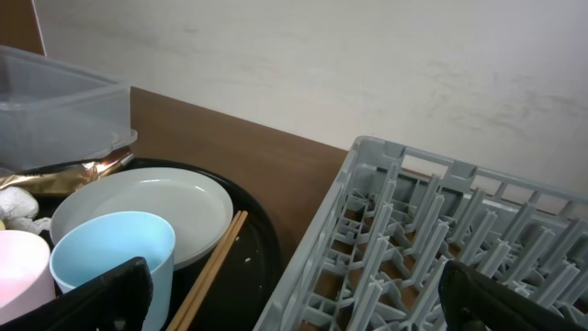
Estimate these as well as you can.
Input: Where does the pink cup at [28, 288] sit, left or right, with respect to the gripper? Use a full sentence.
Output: For alignment with the pink cup at [28, 288], the direction of travel is left.
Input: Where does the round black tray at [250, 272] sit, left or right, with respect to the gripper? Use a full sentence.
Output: For alignment with the round black tray at [250, 272], the direction of travel is left.
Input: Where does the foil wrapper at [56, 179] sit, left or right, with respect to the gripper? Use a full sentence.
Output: For alignment with the foil wrapper at [56, 179], the direction of travel is left.
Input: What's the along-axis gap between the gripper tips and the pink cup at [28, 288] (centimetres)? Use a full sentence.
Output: The forward offset of the pink cup at [28, 288] from the gripper's fingertips along the gripper's axis is 5.4 cm.
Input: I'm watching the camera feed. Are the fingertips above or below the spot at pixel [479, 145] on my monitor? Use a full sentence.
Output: The fingertips appear below the spot at pixel [479, 145] in the picture.
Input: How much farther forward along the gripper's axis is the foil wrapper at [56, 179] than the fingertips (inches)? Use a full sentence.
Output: The along-axis distance from the fingertips to the foil wrapper at [56, 179] works out to 9.7 in.
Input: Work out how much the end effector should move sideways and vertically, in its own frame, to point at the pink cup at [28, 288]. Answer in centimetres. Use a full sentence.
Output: It's 15.4 cm left and 6.6 cm down in the gripper's frame.
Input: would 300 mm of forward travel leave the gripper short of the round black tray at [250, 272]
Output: no
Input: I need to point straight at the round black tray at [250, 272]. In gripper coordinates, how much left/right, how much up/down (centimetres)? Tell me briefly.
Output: It's 4.4 cm left and 16.2 cm down.
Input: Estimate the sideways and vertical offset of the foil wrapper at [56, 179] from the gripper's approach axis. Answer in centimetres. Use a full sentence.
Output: It's 28.8 cm left and 9.5 cm down in the gripper's frame.
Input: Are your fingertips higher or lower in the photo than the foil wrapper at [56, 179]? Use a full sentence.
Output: The fingertips are lower in the photo.
